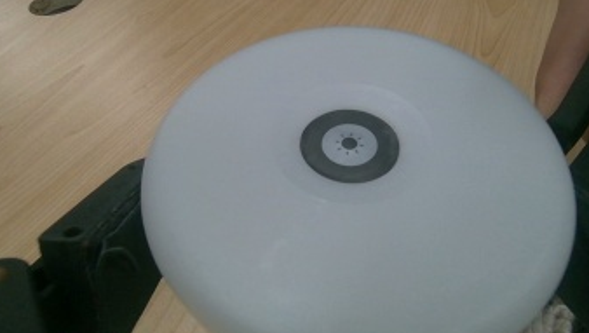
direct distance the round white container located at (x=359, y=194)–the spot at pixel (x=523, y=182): 1.1 inches
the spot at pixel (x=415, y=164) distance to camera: 2.5 inches
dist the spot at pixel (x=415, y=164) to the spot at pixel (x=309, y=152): 0.7 inches
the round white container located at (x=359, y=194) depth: 2.3 inches
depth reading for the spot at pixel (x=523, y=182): 2.4 inches
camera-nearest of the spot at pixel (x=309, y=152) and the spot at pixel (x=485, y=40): The spot at pixel (x=309, y=152)
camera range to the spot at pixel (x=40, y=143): 9.5 inches
